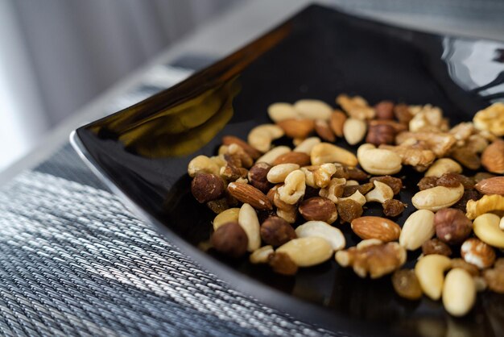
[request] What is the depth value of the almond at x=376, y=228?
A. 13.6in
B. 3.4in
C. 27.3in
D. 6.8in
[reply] A.
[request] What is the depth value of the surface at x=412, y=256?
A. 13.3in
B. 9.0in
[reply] A.
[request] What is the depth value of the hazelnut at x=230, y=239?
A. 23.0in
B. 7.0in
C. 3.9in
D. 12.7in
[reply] D.
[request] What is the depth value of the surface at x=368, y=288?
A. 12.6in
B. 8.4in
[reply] A.
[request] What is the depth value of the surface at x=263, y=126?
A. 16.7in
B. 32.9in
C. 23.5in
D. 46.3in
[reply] A.
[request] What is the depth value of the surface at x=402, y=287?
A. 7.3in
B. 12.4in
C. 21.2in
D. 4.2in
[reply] B.
